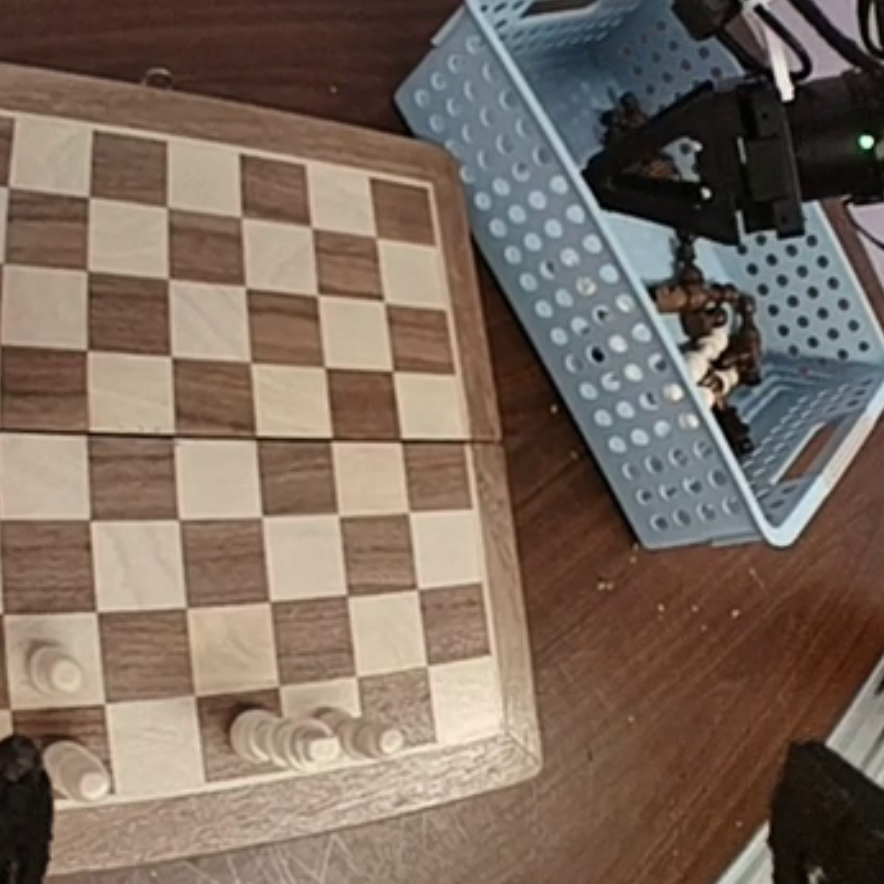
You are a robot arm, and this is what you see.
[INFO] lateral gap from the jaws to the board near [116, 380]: 10.2 centimetres to the left
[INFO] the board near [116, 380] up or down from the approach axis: down
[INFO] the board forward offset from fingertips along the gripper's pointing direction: 19.1 centimetres
